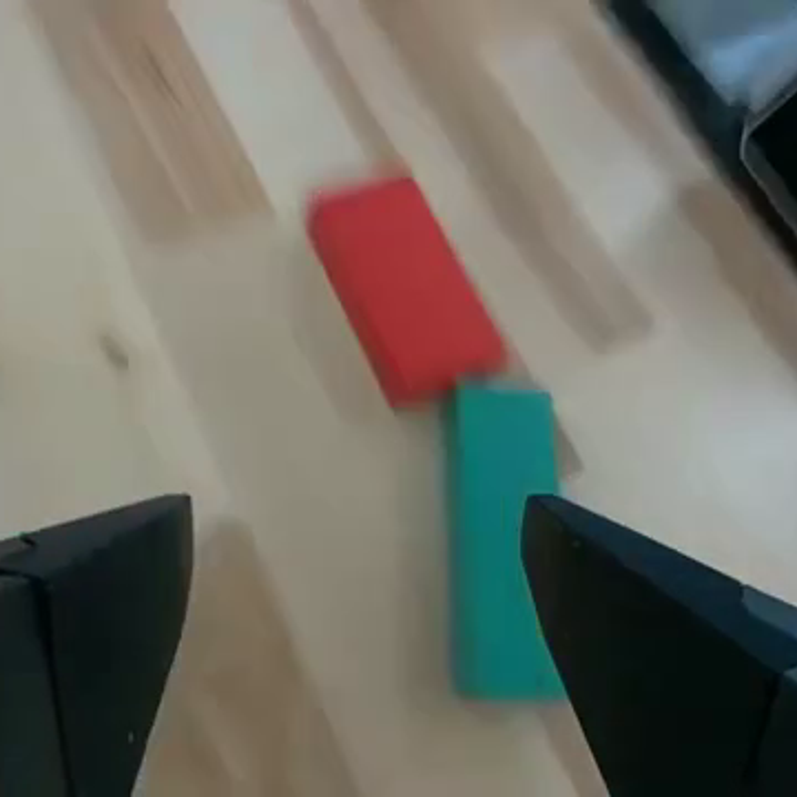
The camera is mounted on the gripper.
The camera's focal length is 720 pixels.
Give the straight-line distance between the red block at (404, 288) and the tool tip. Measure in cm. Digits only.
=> 9.8
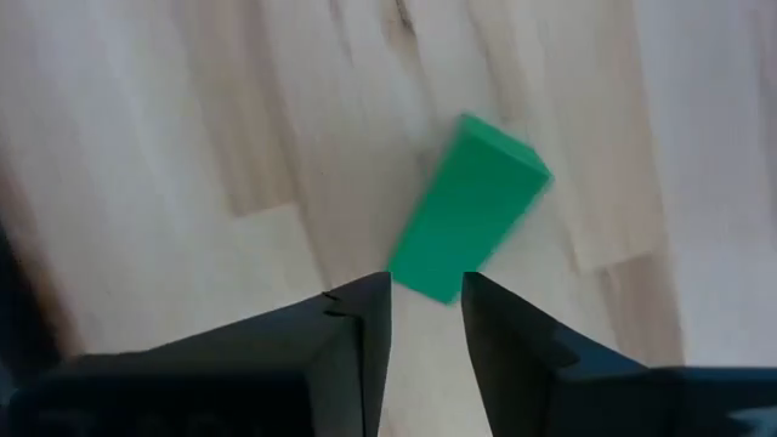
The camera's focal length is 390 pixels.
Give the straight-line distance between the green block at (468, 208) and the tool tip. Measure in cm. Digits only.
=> 3.3
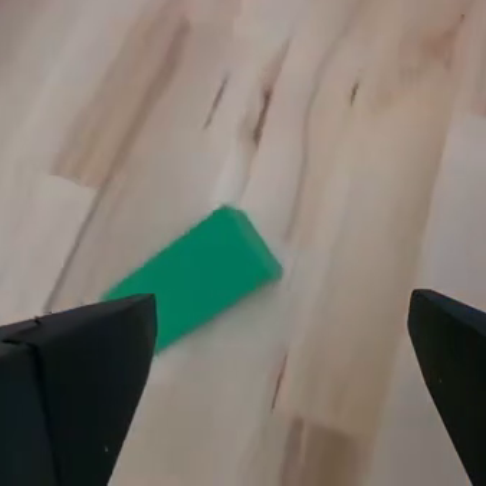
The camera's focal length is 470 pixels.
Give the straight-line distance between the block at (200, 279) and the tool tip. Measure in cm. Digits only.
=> 6.5
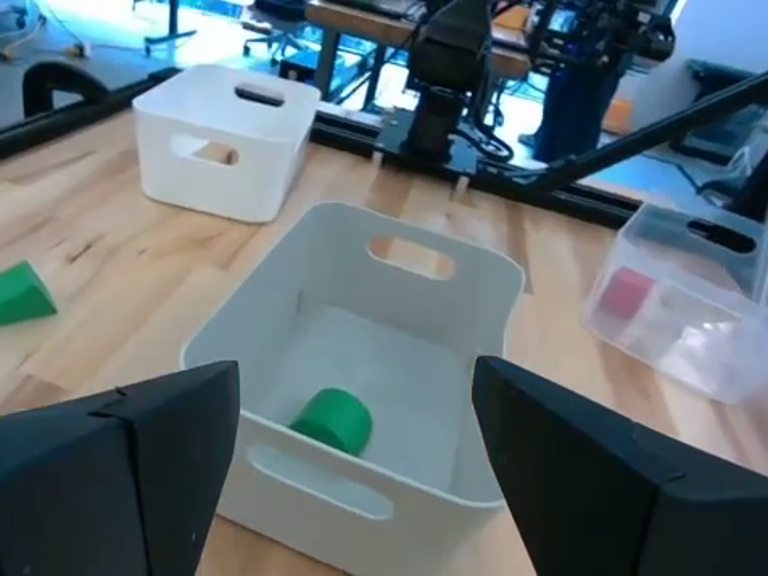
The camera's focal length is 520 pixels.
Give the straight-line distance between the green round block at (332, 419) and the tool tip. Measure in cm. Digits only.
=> 17.0
